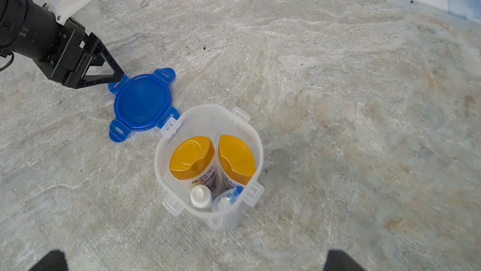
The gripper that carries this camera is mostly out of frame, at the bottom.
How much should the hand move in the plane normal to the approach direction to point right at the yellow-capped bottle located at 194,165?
0.007 meters left; 0.051 meters down
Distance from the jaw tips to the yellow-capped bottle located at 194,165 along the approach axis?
0.121 meters
